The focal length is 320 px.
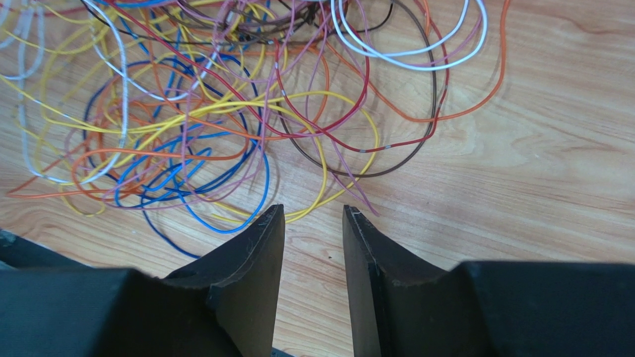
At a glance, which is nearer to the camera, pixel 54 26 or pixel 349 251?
pixel 349 251

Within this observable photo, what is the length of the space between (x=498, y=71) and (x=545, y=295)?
195mm

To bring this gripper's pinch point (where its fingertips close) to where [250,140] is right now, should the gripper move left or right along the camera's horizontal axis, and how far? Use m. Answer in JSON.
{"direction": "left", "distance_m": 0.041}

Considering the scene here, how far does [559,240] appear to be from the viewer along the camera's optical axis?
18.4 cm

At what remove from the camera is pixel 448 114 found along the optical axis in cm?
19.5

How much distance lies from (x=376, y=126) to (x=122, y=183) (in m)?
0.19

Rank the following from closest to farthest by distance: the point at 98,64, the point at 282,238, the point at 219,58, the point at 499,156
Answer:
the point at 282,238
the point at 499,156
the point at 219,58
the point at 98,64

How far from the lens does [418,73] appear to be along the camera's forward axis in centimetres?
19.8

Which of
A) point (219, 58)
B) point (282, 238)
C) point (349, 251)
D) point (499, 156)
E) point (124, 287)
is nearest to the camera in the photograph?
point (124, 287)

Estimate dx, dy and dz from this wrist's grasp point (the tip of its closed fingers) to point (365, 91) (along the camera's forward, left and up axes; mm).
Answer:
(34, -30, 66)

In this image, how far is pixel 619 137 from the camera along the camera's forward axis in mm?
179

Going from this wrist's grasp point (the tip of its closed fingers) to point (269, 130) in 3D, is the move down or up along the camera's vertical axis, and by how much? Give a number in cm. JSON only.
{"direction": "up", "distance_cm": 4.9}

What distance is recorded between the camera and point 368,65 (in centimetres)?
19.0

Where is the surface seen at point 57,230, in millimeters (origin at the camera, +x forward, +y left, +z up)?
(246, 199, -41)

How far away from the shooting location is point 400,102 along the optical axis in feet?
0.66

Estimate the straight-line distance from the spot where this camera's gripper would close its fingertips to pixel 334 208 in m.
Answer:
0.06

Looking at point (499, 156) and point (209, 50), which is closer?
point (499, 156)

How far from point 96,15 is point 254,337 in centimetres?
26.2

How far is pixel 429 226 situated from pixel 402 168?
40 mm

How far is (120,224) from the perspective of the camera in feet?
0.78

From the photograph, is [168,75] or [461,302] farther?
[168,75]

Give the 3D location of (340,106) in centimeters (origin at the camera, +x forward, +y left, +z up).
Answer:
(20.6, -1.7, 4.5)

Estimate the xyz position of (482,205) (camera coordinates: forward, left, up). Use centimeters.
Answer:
(19.2, -10.2, -1.7)

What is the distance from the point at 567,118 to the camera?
0.601 feet

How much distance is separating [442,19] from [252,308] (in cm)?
19.6

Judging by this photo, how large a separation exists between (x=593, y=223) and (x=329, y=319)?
166mm

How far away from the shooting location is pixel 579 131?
0.18 metres
